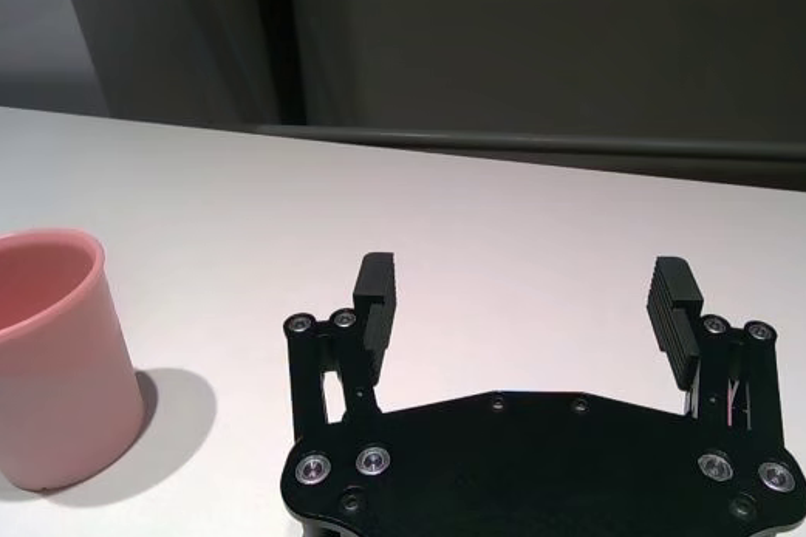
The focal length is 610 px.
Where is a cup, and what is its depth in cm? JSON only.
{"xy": [62, 390], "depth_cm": 21.7}
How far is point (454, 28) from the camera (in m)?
0.881
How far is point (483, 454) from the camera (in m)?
0.107
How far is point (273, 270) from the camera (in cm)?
36.0
